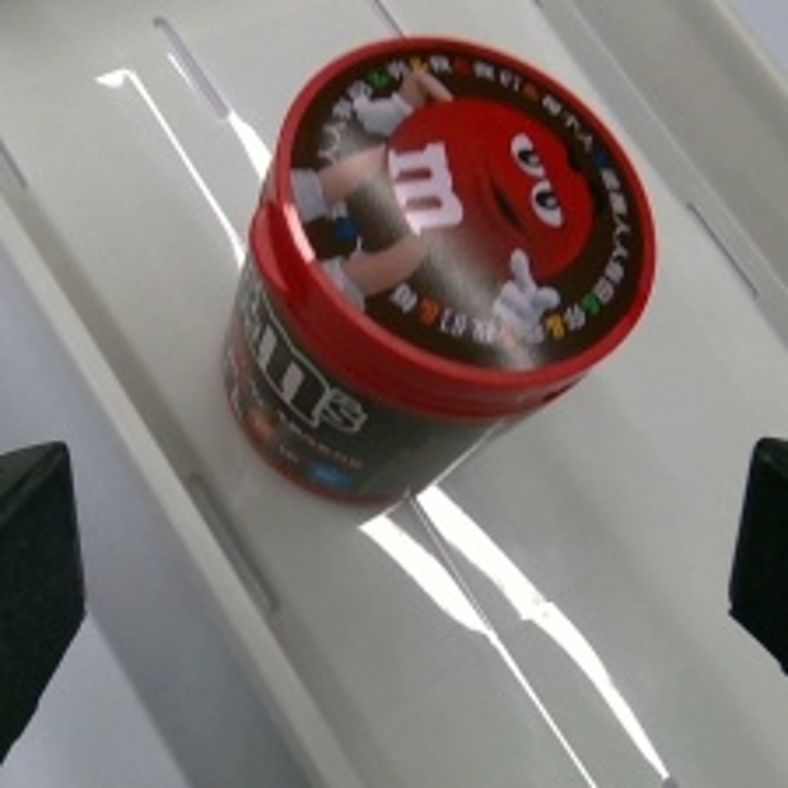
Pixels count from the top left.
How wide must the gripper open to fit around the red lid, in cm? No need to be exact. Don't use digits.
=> six centimetres
